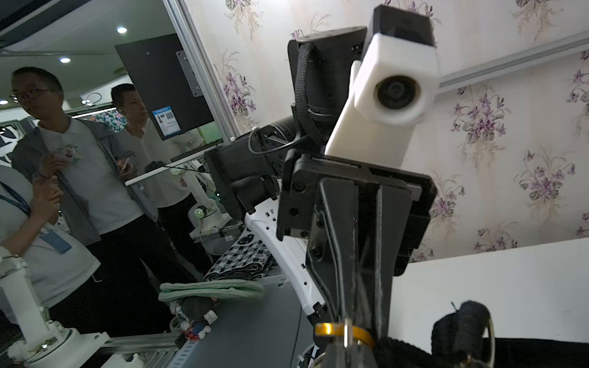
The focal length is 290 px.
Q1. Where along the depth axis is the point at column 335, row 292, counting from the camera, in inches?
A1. around 6.1 inches

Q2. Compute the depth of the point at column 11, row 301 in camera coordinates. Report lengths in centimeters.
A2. around 84.6 centimeters

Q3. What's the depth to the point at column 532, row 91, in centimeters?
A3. around 53.1 centimeters

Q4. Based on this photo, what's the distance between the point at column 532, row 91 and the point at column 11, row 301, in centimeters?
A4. around 130.0 centimeters

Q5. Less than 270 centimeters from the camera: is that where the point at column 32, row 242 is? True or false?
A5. true

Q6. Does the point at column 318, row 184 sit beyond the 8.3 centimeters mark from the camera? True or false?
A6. true

